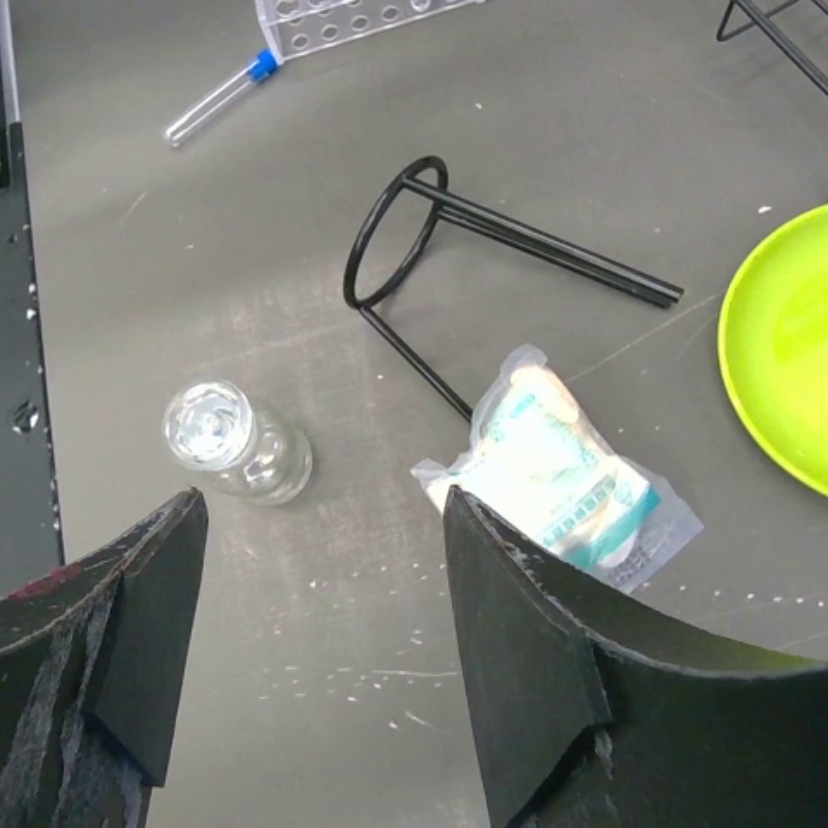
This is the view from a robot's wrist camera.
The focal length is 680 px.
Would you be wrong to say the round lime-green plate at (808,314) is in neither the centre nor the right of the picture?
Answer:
yes
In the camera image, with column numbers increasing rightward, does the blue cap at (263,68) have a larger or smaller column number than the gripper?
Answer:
smaller
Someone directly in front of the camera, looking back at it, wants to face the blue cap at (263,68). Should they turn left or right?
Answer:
right
